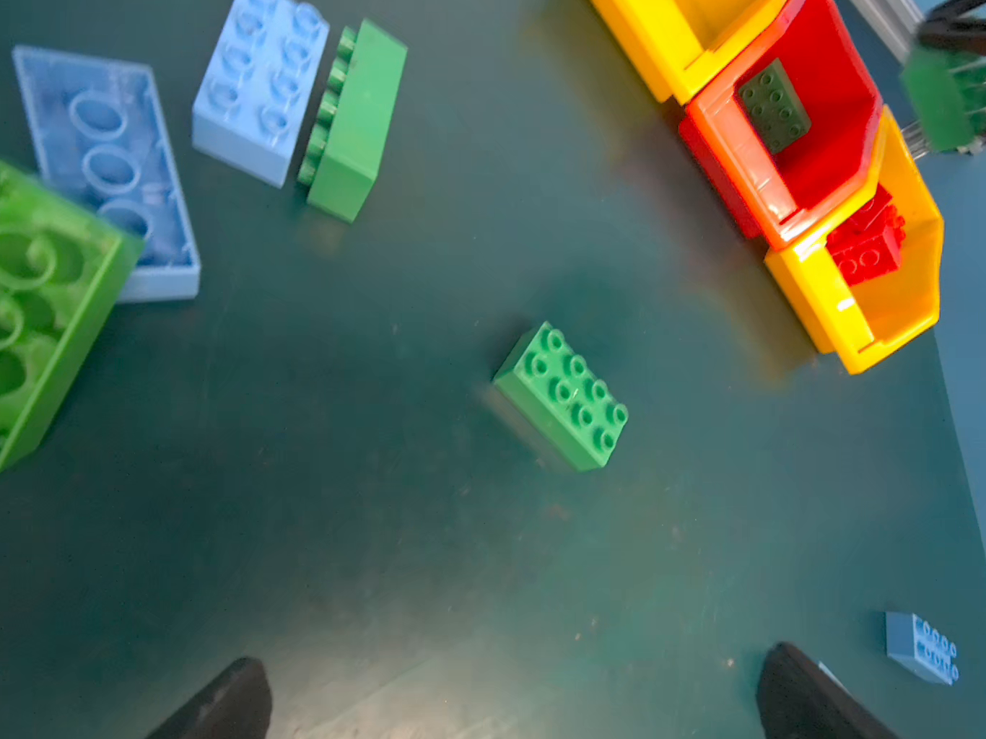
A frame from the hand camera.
Q: An instruction says 'move ___ from the green lego at (x=548, y=383) to reach the light blue lego at (x=260, y=76)' in the camera's view. Which word would make it wrong, right or left?
A: right
Q: Treated as a south-up map, would the green brick at (x=346, y=143) lie to the north of the green lego at (x=548, y=383)?
A: no
Q: Suppose the green lego at (x=548, y=383) leans over sideways onto the light blue lego at (x=260, y=76). Which side of the green lego at (x=548, y=383) should be propped, right or left, camera's view?
A: left
Q: Pushing a blind up over this picture from the bottom, which disappears first: the green lego at (x=548, y=383) or the light blue lego at (x=260, y=76)?
A: the green lego
